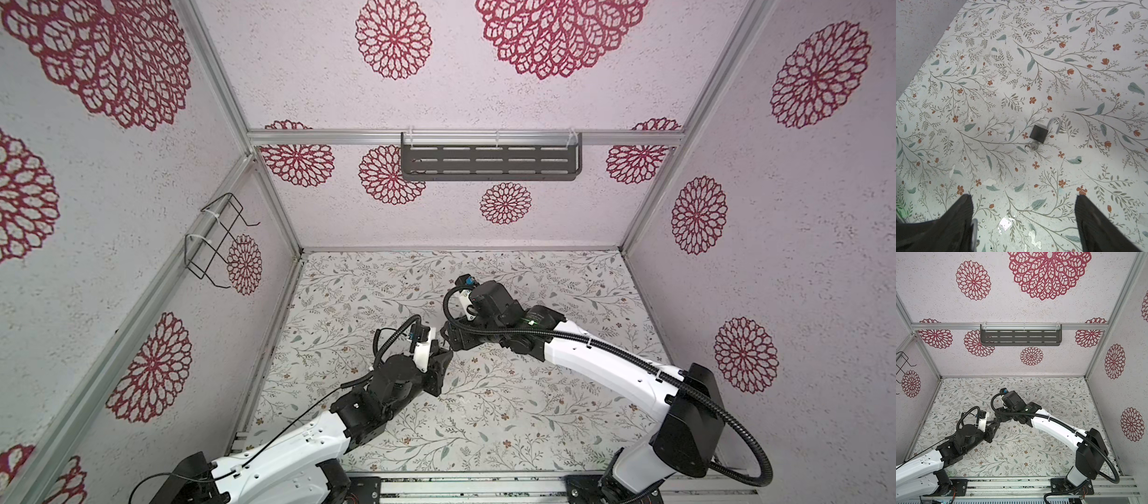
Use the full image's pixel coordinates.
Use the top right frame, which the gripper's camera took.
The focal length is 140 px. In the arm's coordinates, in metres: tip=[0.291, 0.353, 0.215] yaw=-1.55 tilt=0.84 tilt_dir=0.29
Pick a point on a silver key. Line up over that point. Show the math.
Silver key: at (1032, 146)
Spot straight below the gripper: (1051, 184)
Offset right in the picture ≈ -0.034 m
Offset up in the picture ≈ 0.069 m
Picture right, in the arm's axes = (cos(yaw), sin(yaw)) = (cos(-1.55), sin(-1.55)) = (0.021, -1.000)
Picture up, in the arm's axes = (-sin(yaw), cos(yaw)) = (1.000, 0.021)
Move = offset right * picture right + offset up * picture up = -0.034 * (0.021, -1.000) + 0.069 * (1.000, 0.021) = (0.068, 0.035) m
Goal = tip + move = (0.291, 0.353) + (0.068, 0.035) = (0.359, 0.388) m
Distance to move = sqrt(0.068^2 + 0.035^2) = 0.076 m
Lined up before moving (within 0.02 m)? 0.076 >= 0.02, so no
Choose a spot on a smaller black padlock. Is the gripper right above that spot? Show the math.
Smaller black padlock: at (1038, 133)
Spot straight below the gripper: (1051, 184)
Offset right in the picture ≈ -0.018 m
Offset up in the picture ≈ 0.093 m
Picture right, in the arm's axes = (cos(yaw), sin(yaw)) = (cos(-1.55), sin(-1.55)) = (0.021, -1.000)
Picture up, in the arm's axes = (-sin(yaw), cos(yaw)) = (1.000, 0.021)
Move = offset right * picture right + offset up * picture up = -0.018 * (0.021, -1.000) + 0.093 * (1.000, 0.021) = (0.093, 0.020) m
Goal = tip + move = (0.291, 0.353) + (0.093, 0.020) = (0.384, 0.373) m
Distance to move = sqrt(0.093^2 + 0.020^2) = 0.095 m
Lined up (within 0.02 m)? 0.095 >= 0.02, so no
